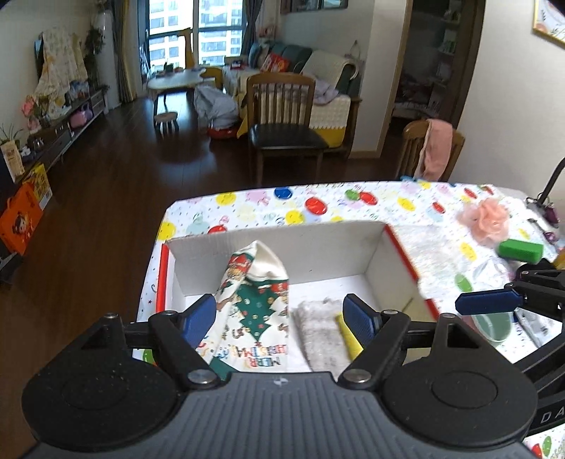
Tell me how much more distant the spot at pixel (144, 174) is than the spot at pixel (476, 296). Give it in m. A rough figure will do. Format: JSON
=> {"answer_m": 1.8}
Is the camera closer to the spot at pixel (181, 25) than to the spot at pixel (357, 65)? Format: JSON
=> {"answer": false}
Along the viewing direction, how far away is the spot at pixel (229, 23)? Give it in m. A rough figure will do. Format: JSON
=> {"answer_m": 3.4}
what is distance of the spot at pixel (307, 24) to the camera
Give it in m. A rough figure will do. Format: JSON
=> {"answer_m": 2.4}
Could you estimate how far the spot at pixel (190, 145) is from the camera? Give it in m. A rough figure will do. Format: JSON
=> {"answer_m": 2.3}
